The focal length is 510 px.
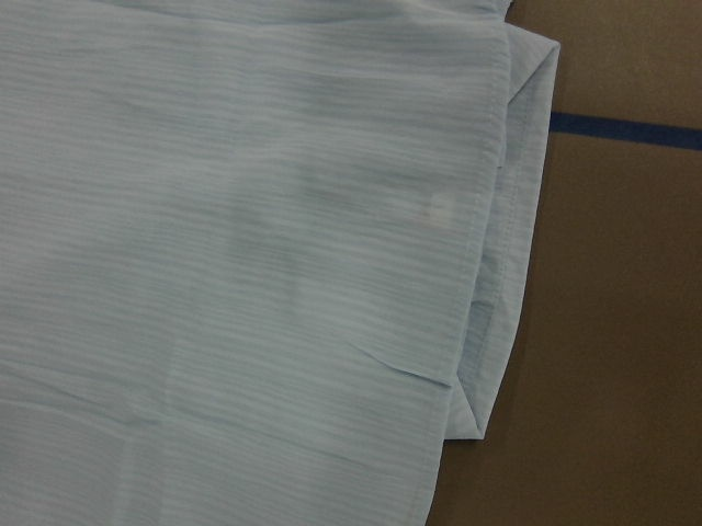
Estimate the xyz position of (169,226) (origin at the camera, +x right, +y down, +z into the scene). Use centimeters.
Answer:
(-10.5, -2.0, 29.1)

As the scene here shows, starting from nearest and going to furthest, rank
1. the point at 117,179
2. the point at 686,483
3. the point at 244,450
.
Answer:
the point at 686,483 → the point at 244,450 → the point at 117,179

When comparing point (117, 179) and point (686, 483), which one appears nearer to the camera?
point (686, 483)

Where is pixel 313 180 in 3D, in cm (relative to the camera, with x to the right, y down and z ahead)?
(-2.1, -4.4, 27.4)

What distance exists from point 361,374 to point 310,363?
0.028 m

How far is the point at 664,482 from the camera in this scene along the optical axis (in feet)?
0.777

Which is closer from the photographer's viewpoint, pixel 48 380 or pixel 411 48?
pixel 411 48

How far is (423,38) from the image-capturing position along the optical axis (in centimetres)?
26.4

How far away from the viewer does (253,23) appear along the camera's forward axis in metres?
0.285

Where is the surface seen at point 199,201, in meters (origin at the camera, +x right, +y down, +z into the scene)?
(-0.087, -0.034, 0.287)

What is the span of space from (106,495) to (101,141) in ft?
0.687

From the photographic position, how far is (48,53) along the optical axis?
31.4 centimetres

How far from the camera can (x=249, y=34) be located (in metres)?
0.285

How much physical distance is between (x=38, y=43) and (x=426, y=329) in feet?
0.970

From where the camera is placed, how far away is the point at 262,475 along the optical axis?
27.7 centimetres

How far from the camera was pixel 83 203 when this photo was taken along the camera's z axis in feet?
1.002

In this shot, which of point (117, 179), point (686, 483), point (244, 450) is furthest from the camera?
point (117, 179)

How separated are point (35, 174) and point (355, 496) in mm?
271

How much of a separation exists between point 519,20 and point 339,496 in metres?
0.263

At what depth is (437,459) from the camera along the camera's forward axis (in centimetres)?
25.8

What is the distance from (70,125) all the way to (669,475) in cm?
37.7

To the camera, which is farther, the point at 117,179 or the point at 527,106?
the point at 117,179

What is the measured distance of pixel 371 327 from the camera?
0.875ft
